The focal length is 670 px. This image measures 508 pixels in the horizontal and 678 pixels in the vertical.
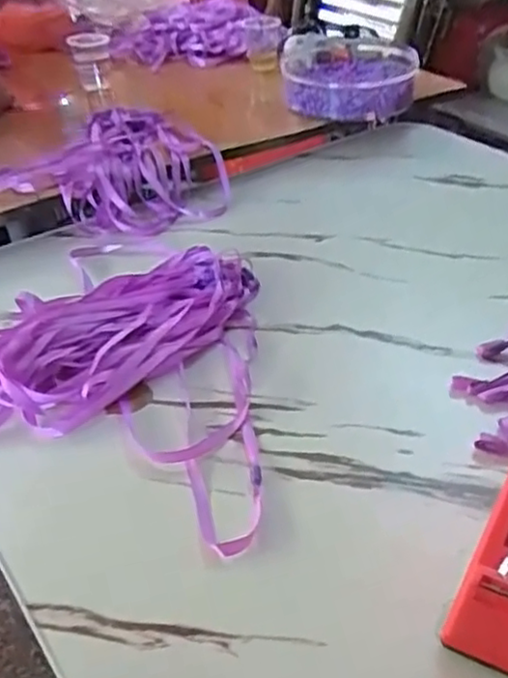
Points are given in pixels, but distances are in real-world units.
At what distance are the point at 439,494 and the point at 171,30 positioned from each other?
120.1 cm

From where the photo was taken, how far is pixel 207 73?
4.505 feet

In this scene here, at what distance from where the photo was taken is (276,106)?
117.1cm

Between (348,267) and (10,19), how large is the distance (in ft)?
3.265

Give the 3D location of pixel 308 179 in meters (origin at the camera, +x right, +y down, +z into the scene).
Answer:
(0.080, -0.206, 0.960)

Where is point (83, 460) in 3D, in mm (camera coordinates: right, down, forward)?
(-132, 99, 525)

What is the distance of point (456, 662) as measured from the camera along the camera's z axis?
352 millimetres

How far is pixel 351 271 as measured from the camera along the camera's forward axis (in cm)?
76.3

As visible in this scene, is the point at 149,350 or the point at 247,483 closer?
the point at 247,483

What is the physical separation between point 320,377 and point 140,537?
217mm

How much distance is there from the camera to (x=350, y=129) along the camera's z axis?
3.538ft

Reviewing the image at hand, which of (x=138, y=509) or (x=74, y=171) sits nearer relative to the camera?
(x=138, y=509)

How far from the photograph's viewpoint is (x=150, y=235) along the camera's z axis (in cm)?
86.3

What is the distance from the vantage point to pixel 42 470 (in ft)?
1.707

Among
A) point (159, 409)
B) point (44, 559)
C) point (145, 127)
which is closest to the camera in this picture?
point (44, 559)

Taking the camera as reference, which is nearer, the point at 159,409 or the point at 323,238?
the point at 159,409

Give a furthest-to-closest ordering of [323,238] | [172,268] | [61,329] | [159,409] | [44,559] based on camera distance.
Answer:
[323,238], [172,268], [61,329], [159,409], [44,559]

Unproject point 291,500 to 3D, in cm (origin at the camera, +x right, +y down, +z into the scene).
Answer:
(2.8, 12.0, 47.1)

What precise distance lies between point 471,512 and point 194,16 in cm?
121.5

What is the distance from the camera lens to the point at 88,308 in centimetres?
67.7

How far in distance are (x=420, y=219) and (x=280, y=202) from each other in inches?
7.06

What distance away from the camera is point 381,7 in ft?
8.089

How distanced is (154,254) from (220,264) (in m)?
0.113
